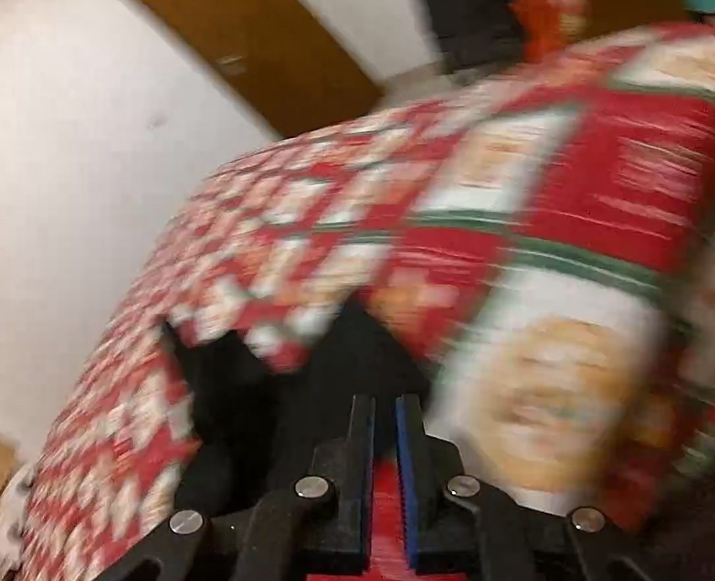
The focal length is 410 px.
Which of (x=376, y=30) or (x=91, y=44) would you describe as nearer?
(x=91, y=44)

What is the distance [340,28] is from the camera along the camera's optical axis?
2.454 meters

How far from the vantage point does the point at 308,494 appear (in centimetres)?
7.4

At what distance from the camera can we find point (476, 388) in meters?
0.129

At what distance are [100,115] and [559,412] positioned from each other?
2.605m

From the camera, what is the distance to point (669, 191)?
10.7cm

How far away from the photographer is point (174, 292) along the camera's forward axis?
77.0 cm

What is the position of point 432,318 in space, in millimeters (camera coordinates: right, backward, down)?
(30, -163, 11)

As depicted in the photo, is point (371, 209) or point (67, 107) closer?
point (371, 209)

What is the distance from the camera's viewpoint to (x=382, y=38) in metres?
2.330

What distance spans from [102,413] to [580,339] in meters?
0.928

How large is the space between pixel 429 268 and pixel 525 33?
1.806m

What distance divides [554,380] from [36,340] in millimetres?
2630

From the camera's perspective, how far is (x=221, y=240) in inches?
29.04

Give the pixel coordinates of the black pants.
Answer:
[242,393]

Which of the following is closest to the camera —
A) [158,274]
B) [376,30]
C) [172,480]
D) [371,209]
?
[371,209]

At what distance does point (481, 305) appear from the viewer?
0.479 ft

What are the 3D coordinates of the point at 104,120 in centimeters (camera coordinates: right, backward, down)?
(-149.9, -190.0, -100.0)
